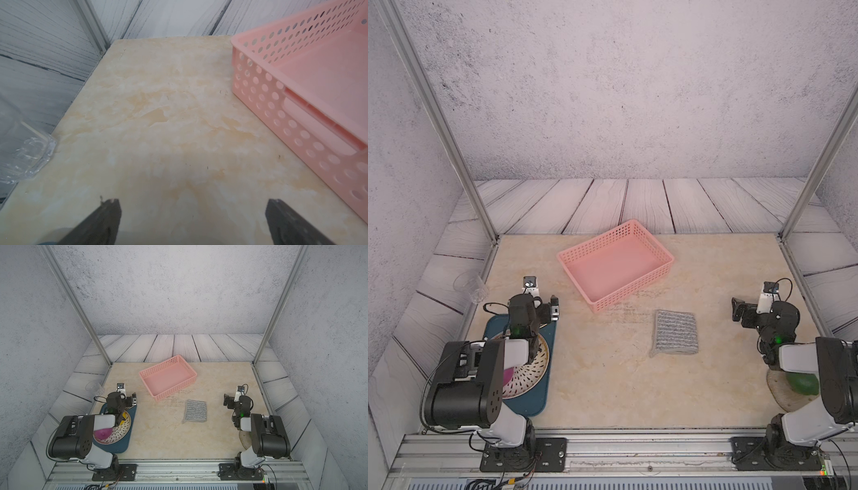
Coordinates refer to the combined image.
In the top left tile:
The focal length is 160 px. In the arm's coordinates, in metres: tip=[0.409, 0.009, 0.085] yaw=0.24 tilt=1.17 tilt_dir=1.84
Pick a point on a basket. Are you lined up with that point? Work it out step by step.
Basket: pixel (274, 102)
Going straight down, the gripper lands at: (190, 217)
Error right in the image ≈ 0.096 m
Error up in the image ≈ 0.094 m
Image right, in the arm's axes = (cos(yaw), sin(yaw)) = (cos(0.24), sin(0.24)) = (0.971, 0.238)
Image up, in the arm's axes = (-sin(yaw), cos(yaw)) = (-0.238, 0.971)
Move = error right · image right + error up · image up = 0.096 · (0.971, 0.238) + 0.094 · (-0.238, 0.971) = (0.071, 0.114) m
Goal = tip + move = (0.409, 0.009) + (0.071, 0.114) = (0.480, 0.123) m
Distance to move = √(0.071² + 0.114²) = 0.134 m
Lined up (within 0.02 m)? 0.134 ≥ 0.02, so no
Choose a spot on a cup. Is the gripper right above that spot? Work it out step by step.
Cup: pixel (3, 133)
Going straight down, the gripper lands at: (190, 217)
Error right in the image ≈ -0.204 m
Error up in the image ≈ 0.068 m
Image right, in the arm's axes = (cos(yaw), sin(yaw)) = (cos(0.24), sin(0.24)) = (0.971, 0.238)
Image up, in the arm's axes = (-sin(yaw), cos(yaw)) = (-0.238, 0.971)
Move = error right · image right + error up · image up = -0.204 · (0.971, 0.238) + 0.068 · (-0.238, 0.971) = (-0.214, 0.017) m
Goal = tip + move = (0.409, 0.009) + (-0.214, 0.017) = (0.195, 0.026) m
Distance to move = √((-0.214)² + 0.017²) = 0.215 m
Lined up (within 0.02 m)? 0.215 ≥ 0.02, so no
